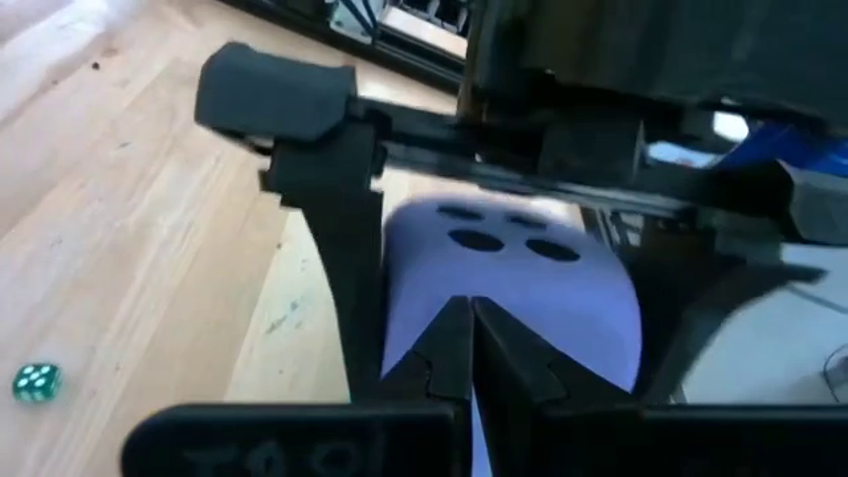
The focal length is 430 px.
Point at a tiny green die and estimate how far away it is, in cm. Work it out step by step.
Position in the image: (36, 383)
Edges: (36, 363), (36, 402)
Size in pixels = 402 - 363 = 39 px
Physical size ≈ 1.8 cm
Depth = focal length × physical size / size in pixels = 430 × 1.8 / 39 = 19.8 cm
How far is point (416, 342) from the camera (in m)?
0.078
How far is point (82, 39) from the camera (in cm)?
35.4
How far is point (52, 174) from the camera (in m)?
0.273
